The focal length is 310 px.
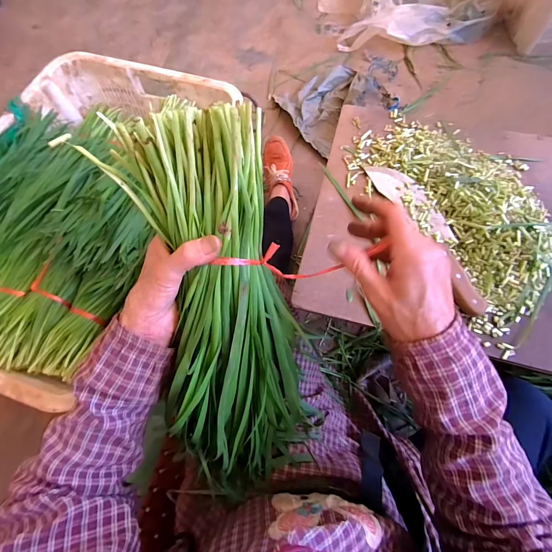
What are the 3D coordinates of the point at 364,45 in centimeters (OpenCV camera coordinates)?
(33.6, -87.1, 118.7)

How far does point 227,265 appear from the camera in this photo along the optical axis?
0.910 ft

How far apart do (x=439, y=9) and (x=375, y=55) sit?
264mm

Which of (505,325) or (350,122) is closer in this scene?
(505,325)

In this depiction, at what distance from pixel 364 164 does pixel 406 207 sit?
11.4 centimetres

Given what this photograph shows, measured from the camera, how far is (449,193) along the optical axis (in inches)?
19.97

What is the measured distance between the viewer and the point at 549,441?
48.6 centimetres

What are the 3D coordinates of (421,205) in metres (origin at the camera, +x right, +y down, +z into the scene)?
(0.238, -0.115, 0.512)

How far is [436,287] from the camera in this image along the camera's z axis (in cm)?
24.9

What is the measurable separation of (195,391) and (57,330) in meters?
0.359

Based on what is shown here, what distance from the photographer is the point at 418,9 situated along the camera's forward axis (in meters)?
1.142

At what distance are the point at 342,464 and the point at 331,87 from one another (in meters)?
1.151

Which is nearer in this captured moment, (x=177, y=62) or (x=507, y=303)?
(x=507, y=303)

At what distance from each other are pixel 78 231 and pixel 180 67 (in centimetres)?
99.0

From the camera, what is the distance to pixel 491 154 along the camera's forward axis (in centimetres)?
56.0

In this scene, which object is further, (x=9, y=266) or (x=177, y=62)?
(x=177, y=62)

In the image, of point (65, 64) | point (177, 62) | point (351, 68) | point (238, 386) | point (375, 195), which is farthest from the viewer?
point (177, 62)

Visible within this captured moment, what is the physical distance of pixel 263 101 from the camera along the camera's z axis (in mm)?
1143

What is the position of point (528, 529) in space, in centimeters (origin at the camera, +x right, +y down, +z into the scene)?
(20.3, 20.4, 25.3)

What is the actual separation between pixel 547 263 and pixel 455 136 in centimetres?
27.6

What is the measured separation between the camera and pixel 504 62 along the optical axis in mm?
1129

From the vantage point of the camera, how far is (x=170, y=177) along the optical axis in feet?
0.771

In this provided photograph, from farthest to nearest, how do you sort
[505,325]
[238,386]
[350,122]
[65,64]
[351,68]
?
[351,68] > [65,64] > [350,122] > [505,325] > [238,386]
